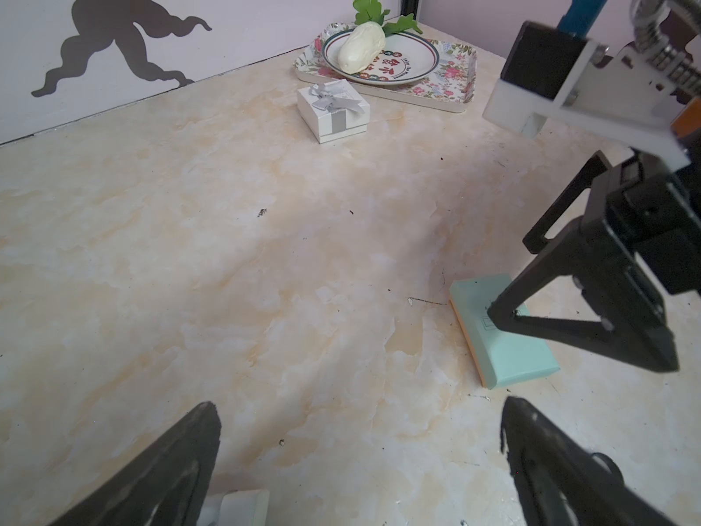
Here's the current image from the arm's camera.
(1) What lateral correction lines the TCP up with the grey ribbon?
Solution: Left 0.03 metres.
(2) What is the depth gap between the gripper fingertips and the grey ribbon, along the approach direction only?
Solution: 0.35 metres.
